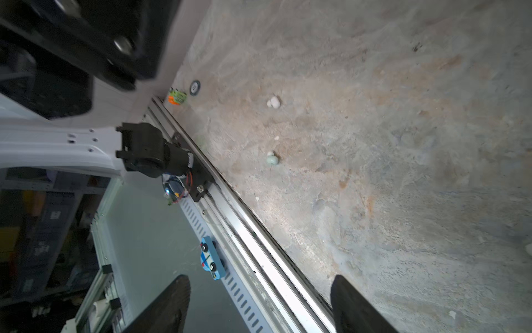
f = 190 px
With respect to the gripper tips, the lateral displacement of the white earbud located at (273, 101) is 2.7 cm right.
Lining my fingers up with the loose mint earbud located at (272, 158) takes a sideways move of 2.4 cm right.
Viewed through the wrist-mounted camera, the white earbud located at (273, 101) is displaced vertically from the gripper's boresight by 4.8 cm up.
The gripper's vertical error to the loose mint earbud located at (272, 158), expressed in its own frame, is 3.8 cm down.
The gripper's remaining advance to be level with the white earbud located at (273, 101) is 31.2 cm.
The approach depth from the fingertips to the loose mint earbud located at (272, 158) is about 25.8 cm.
